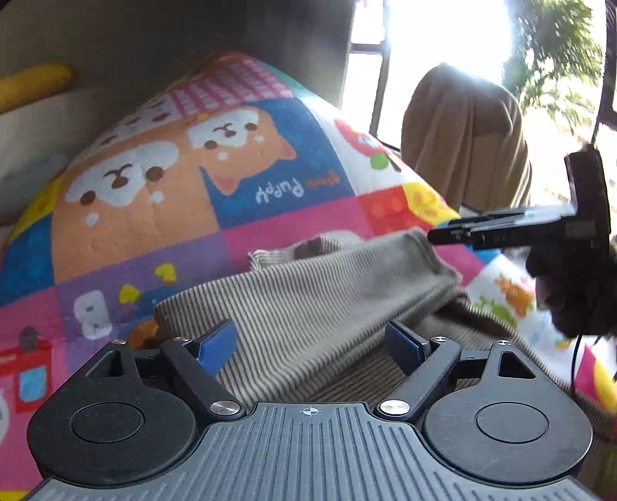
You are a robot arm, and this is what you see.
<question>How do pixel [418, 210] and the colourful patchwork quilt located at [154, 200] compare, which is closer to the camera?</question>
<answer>The colourful patchwork quilt located at [154, 200]</answer>
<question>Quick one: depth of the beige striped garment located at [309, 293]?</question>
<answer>249 mm</answer>
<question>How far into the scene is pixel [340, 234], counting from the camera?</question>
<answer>360 mm</answer>
